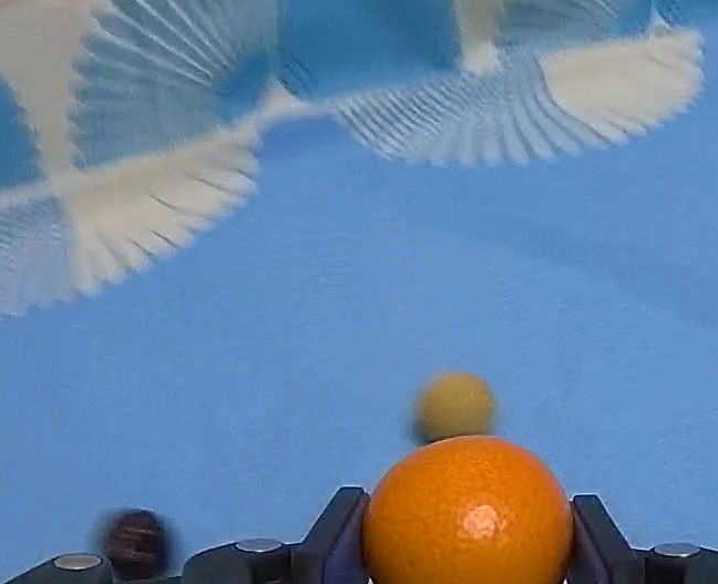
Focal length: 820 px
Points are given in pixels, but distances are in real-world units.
Q: Between the spot at (x=654, y=307) and the spot at (x=330, y=23), how far is it? No need to be exact.
A: about 31cm
Q: Which one's nearer, the spot at (x=330, y=23) or the spot at (x=603, y=264)?
A: the spot at (x=603, y=264)
Q: What's the camera depth reading for the spot at (x=350, y=162)? No need to be exact.
A: about 47cm
Q: Report the point-to-point distance between the spot at (x=293, y=10) and the spot at (x=350, y=162). No need to be exact.
A: about 13cm
Q: Estimate the camera's range to the spot at (x=689, y=262). No need to be exact.
A: about 34cm
